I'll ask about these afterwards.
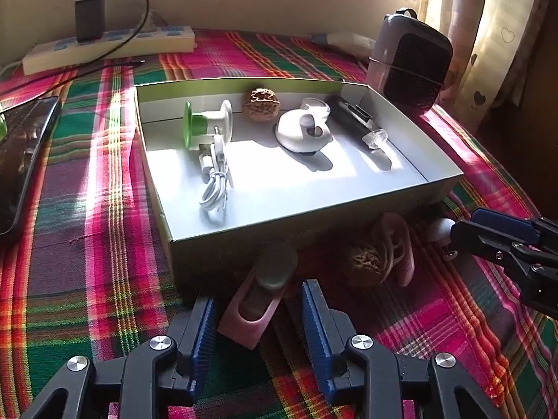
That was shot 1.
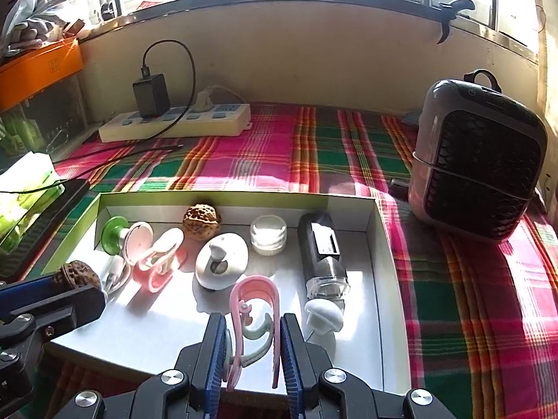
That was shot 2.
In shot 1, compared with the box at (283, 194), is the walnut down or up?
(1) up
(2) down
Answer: 1
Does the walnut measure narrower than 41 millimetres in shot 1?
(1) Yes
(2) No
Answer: 1
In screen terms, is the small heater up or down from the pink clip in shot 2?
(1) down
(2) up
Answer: 2
